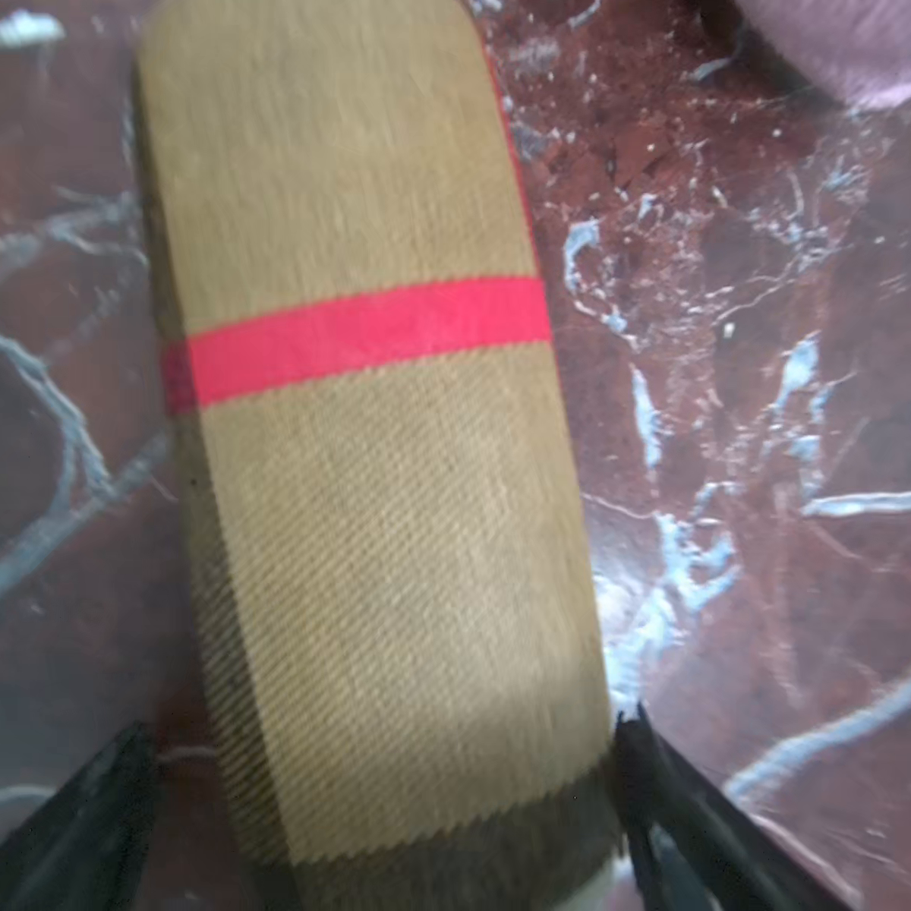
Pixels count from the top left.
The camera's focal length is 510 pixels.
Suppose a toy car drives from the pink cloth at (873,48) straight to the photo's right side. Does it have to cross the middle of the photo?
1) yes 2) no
2
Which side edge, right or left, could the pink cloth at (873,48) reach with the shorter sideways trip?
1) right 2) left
1
